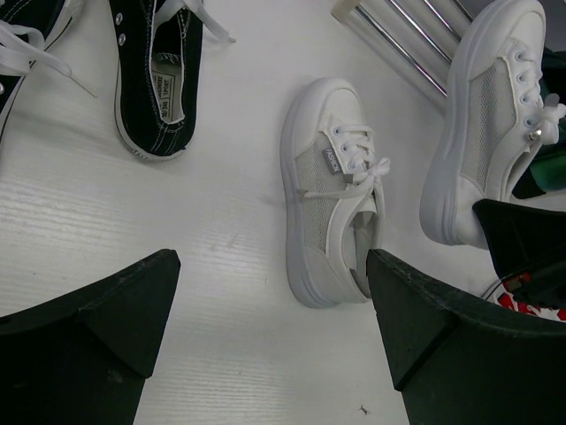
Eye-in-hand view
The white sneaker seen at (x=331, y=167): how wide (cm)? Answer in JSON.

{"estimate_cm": 9.7}

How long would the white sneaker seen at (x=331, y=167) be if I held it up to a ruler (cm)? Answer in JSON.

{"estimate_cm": 22.8}

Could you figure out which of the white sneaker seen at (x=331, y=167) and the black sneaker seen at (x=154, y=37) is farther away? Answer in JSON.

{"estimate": "white sneaker"}

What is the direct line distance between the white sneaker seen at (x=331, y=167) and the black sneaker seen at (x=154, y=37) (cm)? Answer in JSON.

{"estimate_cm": 18.2}

